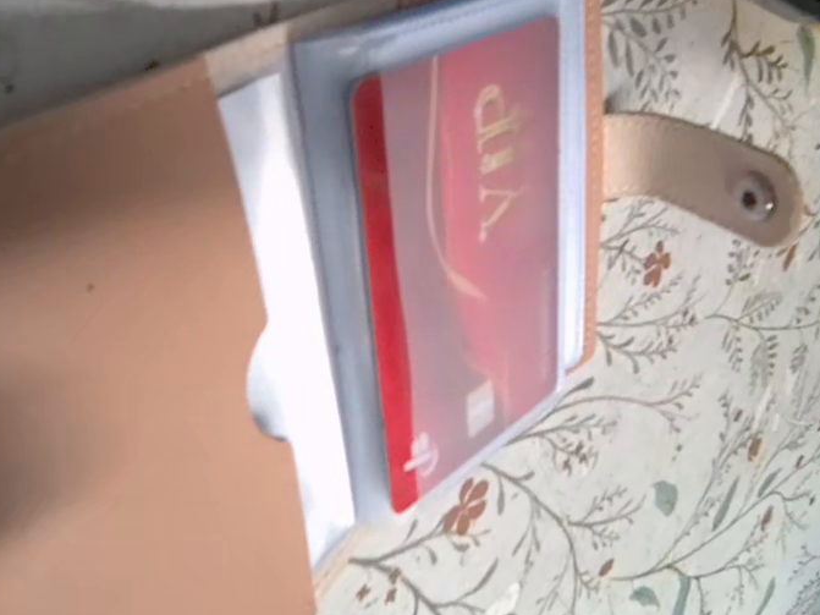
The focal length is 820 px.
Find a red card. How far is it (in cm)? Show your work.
Pixel: (455, 122)
Edges: (455, 49), (455, 472)
Span in pixels = 472 - 49 = 423 px
Real span ≈ 8.5 cm
Distance = focal length · real span / span in pixels = 820 · 8.5 / 423 = 16.5 cm
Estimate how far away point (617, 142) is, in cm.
20.3
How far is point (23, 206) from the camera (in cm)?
10.3
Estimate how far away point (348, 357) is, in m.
0.15
